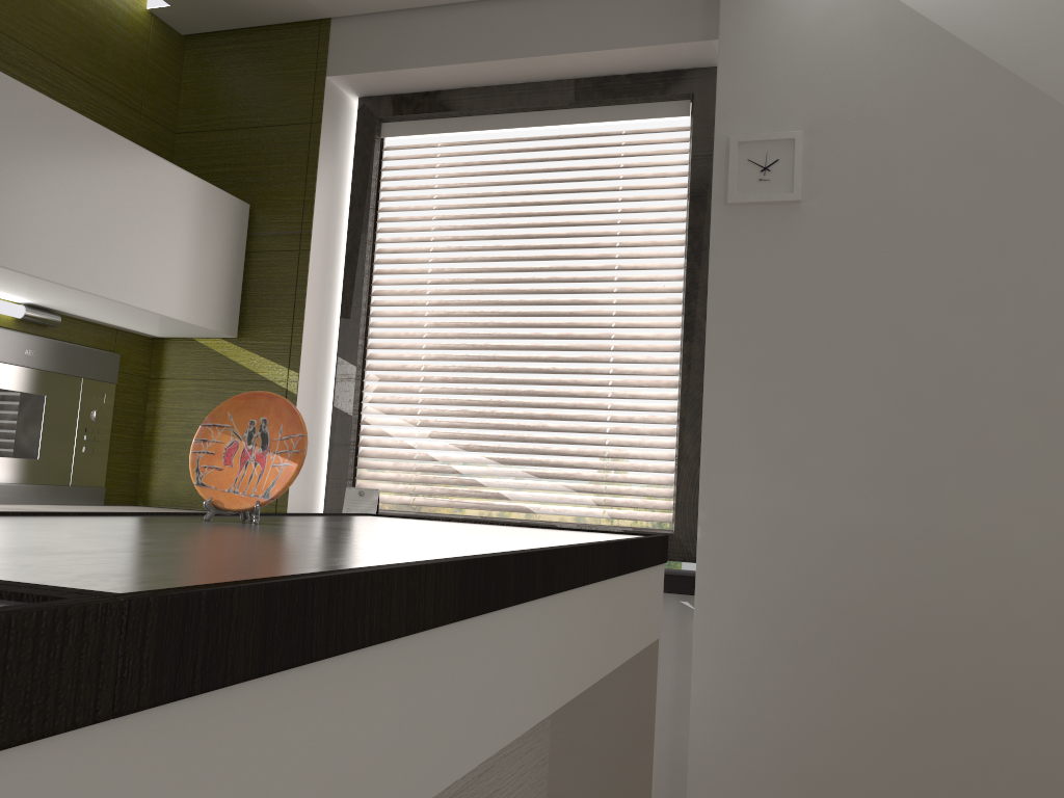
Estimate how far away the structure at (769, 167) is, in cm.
233.8
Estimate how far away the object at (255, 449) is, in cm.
133.5
